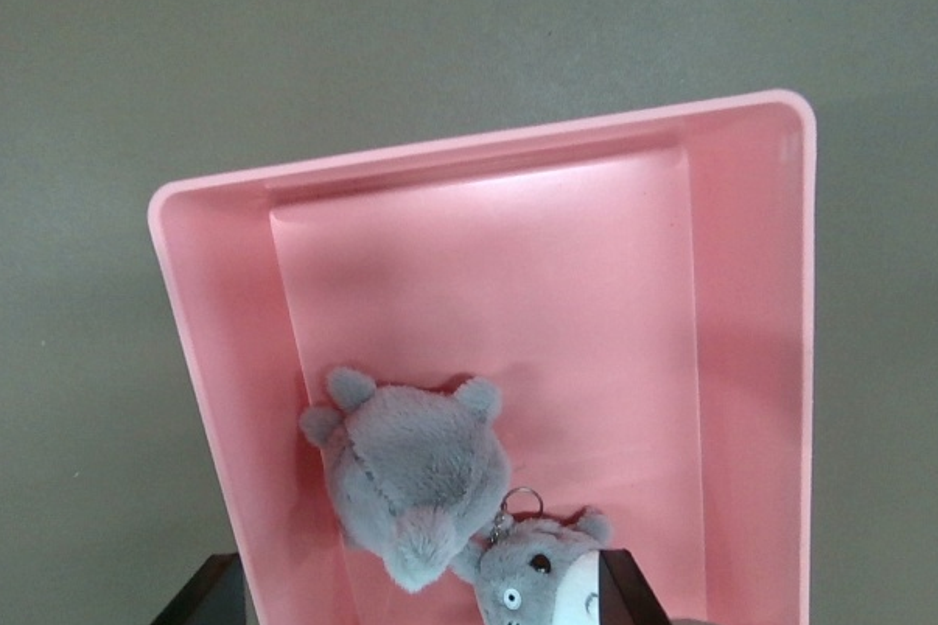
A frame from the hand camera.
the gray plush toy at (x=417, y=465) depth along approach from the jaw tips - 0.11 metres
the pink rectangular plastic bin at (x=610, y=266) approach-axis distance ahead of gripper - 0.16 metres
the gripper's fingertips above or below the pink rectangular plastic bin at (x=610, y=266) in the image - below
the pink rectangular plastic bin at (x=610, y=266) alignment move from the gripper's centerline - right: 0.09 metres and up: 0.08 metres
